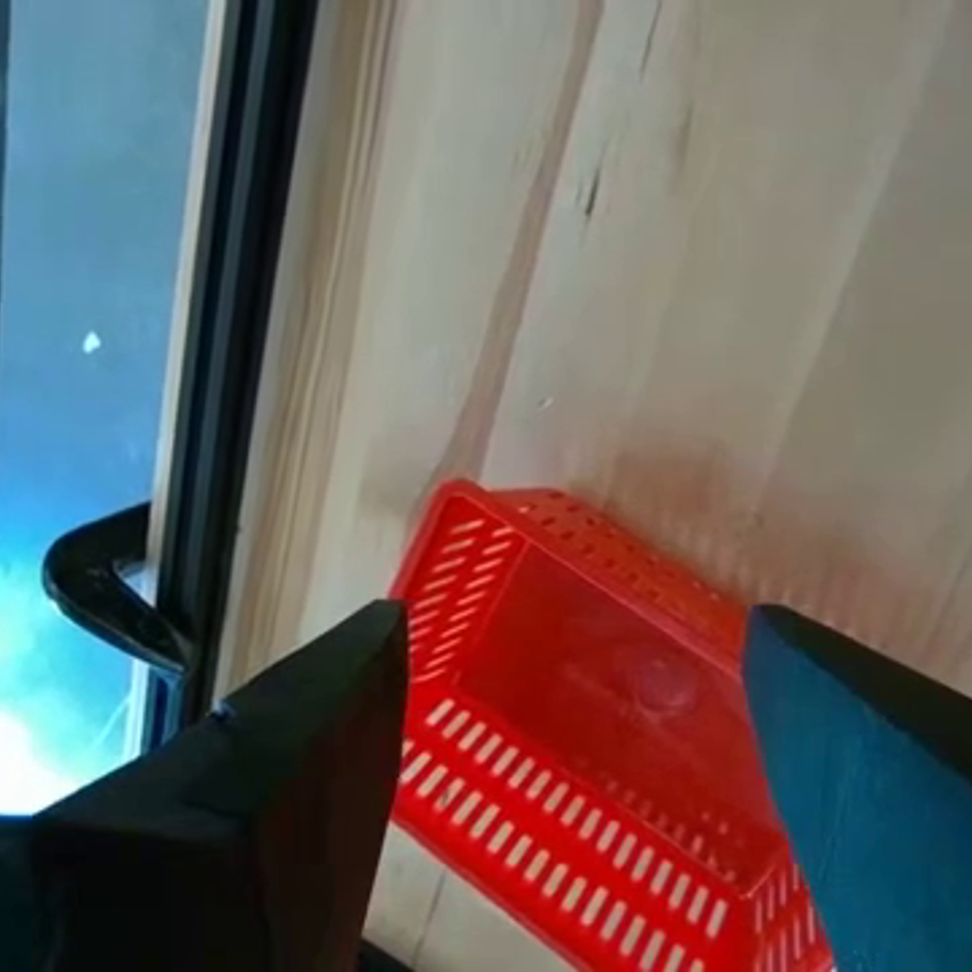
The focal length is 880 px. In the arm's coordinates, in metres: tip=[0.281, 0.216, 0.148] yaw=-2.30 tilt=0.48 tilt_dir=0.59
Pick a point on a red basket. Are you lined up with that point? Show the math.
Red basket: at (562, 730)
Spot straight below the gripper: (805, 443)
Gap right in the image ~ -0.074 m
Gap up in the image ~ -0.106 m
Image right, in the arm's axes = (cos(yaw), sin(yaw)) = (cos(-2.30), sin(-2.30)) = (-0.666, -0.746)
Image up, in the arm's axes = (-sin(yaw), cos(yaw)) = (0.746, -0.666)
Move = gap right * image right + gap up * image up = -0.074 * (-0.666, -0.746) + (-0.106) * (0.746, -0.666) = (-0.030, 0.126) m
Goal = tip + move = (0.281, 0.216) + (-0.030, 0.126) = (0.251, 0.342) m
Length of the move = sqrt((-0.030)**2 + 0.126**2) = 0.130 m
Lined up (within 0.02 m)? 0.130 >= 0.02, so no
